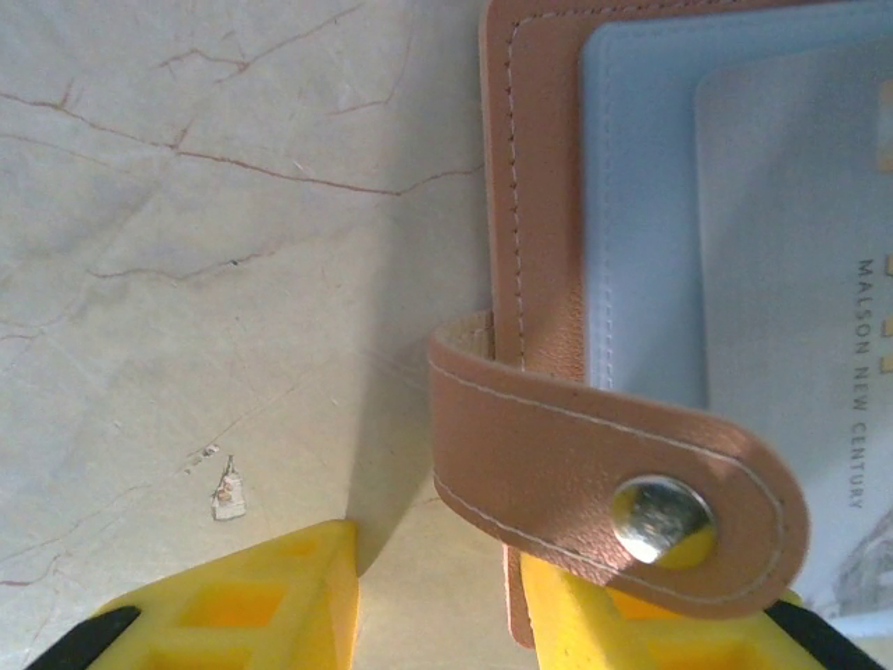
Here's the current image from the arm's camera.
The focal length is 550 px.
how much left or right till im lined up with the round shiny metal snap
Right 0.8 inches
What two moves in the plane at right angles to the fingers would put the TCP in line with the pale VIP card at [796, 129]?
Right 1.7 inches / up 2.6 inches
